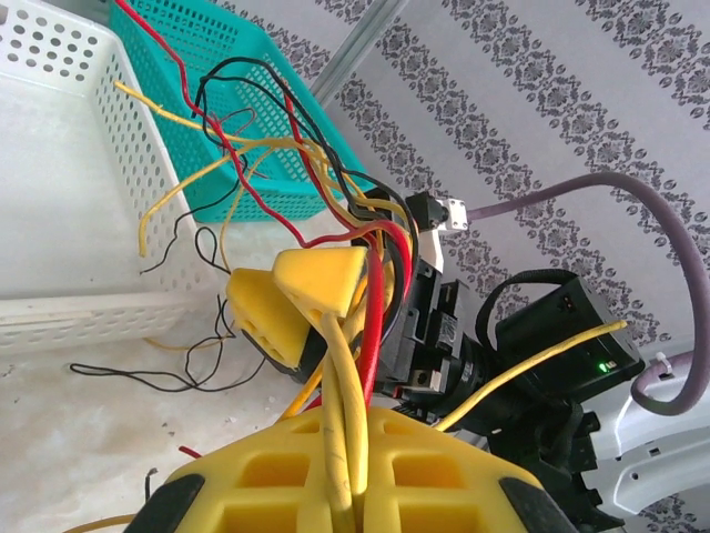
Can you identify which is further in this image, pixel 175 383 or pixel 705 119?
pixel 705 119

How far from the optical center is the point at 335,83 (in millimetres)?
917

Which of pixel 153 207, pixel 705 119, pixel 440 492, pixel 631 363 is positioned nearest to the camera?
pixel 440 492

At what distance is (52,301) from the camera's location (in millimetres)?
253

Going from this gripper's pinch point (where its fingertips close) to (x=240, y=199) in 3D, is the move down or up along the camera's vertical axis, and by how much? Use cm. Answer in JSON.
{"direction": "up", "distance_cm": 10.8}

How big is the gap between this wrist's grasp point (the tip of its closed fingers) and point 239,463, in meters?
0.032

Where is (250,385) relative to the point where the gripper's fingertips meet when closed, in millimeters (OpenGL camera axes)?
(-92, -74, -313)

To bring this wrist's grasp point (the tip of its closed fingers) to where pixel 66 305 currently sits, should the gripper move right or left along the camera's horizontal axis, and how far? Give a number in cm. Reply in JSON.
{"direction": "left", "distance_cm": 16.9}

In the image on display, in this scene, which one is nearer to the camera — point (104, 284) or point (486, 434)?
point (486, 434)

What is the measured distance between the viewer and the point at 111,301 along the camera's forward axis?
27.8 cm

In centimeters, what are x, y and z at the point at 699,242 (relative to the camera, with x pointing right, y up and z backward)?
(49.1, 3.8, -60.2)

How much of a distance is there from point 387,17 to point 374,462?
924 millimetres

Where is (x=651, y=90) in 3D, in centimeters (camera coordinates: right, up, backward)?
(43.3, 25.5, -61.4)

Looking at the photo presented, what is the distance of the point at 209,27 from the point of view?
627mm

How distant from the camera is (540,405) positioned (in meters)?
0.279

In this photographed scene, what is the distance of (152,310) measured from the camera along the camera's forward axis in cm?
31.0

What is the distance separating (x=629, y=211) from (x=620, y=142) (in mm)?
103

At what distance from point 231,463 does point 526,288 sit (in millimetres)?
751

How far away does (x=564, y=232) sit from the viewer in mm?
702

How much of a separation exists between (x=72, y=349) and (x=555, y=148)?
70.3 centimetres

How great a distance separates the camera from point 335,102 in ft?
3.068

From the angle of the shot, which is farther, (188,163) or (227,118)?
(227,118)

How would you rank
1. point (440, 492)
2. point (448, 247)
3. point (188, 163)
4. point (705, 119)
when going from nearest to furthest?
1. point (440, 492)
2. point (188, 163)
3. point (705, 119)
4. point (448, 247)

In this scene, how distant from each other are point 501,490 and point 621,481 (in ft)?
1.325

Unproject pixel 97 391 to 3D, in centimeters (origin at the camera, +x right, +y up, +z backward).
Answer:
(-18.4, -8.9, -31.8)

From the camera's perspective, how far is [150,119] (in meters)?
0.410

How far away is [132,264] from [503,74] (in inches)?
25.69
